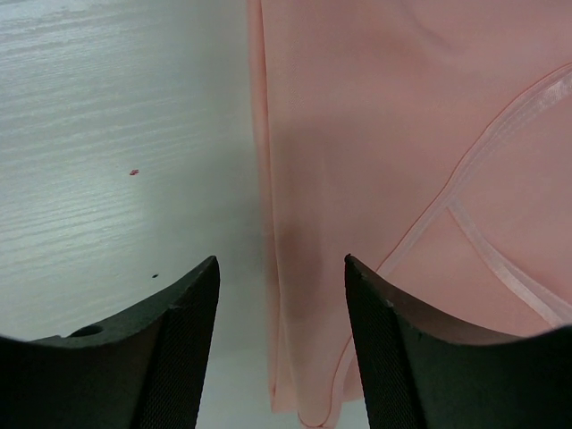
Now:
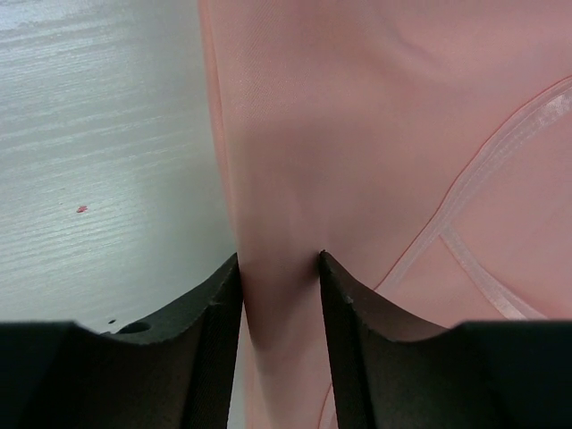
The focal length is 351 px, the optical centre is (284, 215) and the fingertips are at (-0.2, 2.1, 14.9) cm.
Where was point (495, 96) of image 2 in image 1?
[501, 80]
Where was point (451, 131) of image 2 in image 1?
[460, 113]
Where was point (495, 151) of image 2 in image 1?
[499, 132]
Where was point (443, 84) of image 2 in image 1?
[455, 69]
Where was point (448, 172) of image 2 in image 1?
[456, 152]
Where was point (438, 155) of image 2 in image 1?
[448, 134]
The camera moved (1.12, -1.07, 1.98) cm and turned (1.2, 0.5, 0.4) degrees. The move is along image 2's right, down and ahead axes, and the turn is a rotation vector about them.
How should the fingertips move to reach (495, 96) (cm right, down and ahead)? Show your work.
In image 1: (501, 80)
Lens distortion: small
With the camera's turn undone = (501, 80) rotated by (-1.2, -0.5, -0.4) degrees = (494, 88)
Disparity in y = 88 - 96 = -8 px, too small to triangulate
Depth ≈ 15.8 cm
Right of the camera ≈ 9.7 cm
Down from the camera ≈ -5.5 cm
Offset = (right, down, depth) - fingertips = (9.7, -5.5, 15.8) - (-0.2, 2.1, 14.9) = (9.9, -7.6, 0.9) cm
Would closing now pinch that exact spot? no
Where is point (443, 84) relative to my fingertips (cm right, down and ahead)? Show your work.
In image 1: (455, 69)
Lens distortion: small
With the camera's turn undone = (455, 69) rotated by (-1.2, -0.5, -0.4) degrees = (449, 77)
Disparity in y = 77 - 84 = -7 px, too small to triangulate
Depth ≈ 14.9 cm
Right of the camera ≈ 6.9 cm
Down from the camera ≈ -5.6 cm
Offset = (right, down, depth) - fingertips = (6.9, -5.6, 14.9) - (-0.2, 2.1, 14.9) = (7.1, -7.7, 0.0) cm
Would closing now pinch that exact spot? no
